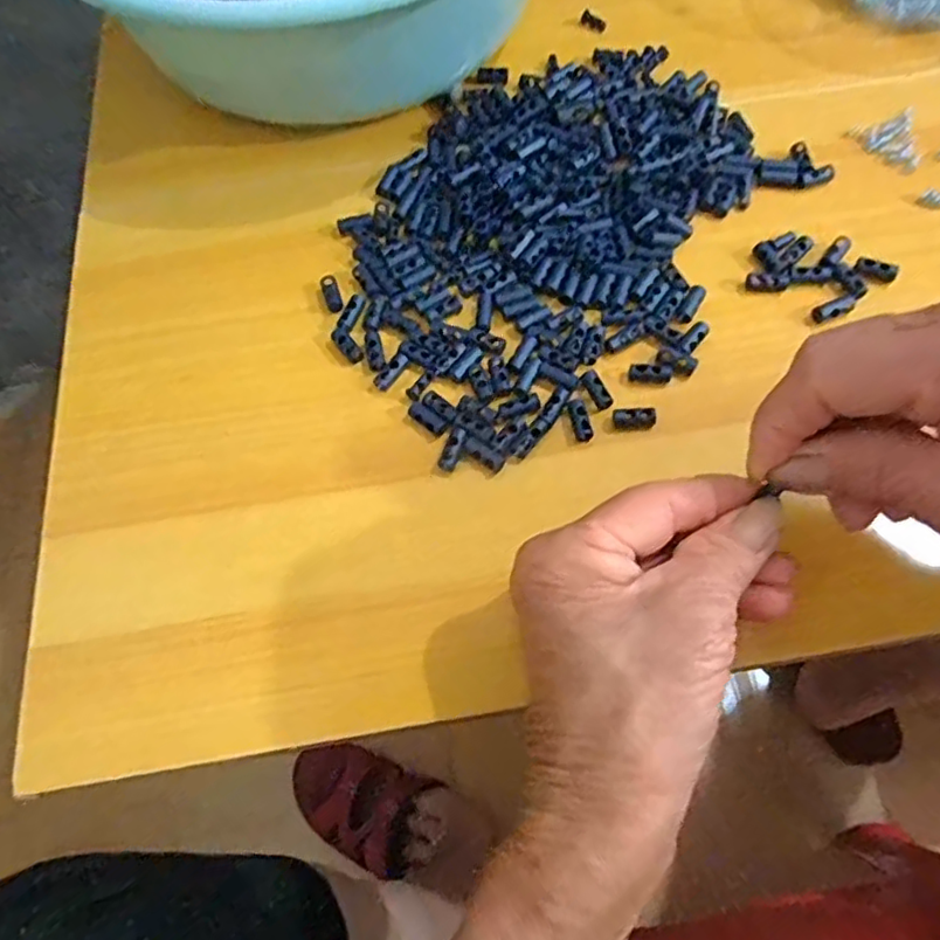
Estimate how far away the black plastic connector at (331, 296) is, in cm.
34.3
